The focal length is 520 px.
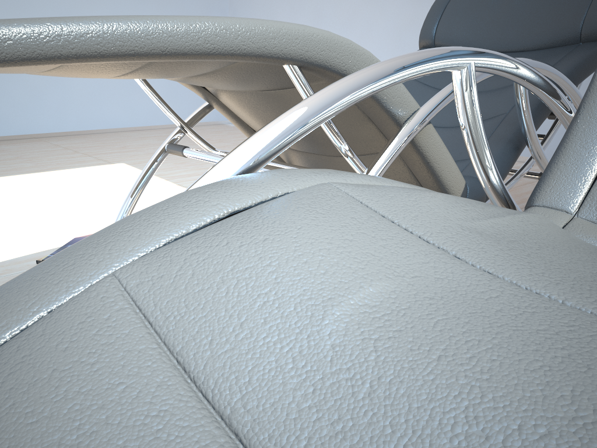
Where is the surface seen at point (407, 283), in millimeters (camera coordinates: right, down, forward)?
(62, 34, 295)

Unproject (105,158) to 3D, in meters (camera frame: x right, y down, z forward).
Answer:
(-1.45, -0.49, 3.89)

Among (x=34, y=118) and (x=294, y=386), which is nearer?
(x=294, y=386)

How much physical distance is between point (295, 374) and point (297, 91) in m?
0.91

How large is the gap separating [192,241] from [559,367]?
0.22 metres

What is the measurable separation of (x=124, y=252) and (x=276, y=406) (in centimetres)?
16

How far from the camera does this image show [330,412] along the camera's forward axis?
223 millimetres

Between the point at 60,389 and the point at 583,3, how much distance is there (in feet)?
6.44

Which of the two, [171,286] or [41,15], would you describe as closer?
[171,286]

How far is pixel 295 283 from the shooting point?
0.95ft

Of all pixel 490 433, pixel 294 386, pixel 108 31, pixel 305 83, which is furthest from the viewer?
pixel 305 83

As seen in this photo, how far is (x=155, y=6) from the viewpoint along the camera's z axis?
553 cm

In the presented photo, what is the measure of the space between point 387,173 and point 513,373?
3.59 ft

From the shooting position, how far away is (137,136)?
5.16 meters

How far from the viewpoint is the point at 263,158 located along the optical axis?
1.69ft

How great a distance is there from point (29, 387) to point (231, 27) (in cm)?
63

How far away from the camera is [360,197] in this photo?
1.38 feet

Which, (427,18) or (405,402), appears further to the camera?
(427,18)

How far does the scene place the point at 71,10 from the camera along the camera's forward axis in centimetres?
500

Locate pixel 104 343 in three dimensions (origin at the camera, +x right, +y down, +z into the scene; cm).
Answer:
(-10, 6, 27)

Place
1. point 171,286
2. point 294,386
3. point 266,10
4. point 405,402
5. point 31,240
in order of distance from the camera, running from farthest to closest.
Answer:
point 266,10 → point 31,240 → point 171,286 → point 294,386 → point 405,402

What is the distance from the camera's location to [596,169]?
0.84 meters

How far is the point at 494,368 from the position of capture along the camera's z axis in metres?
0.22
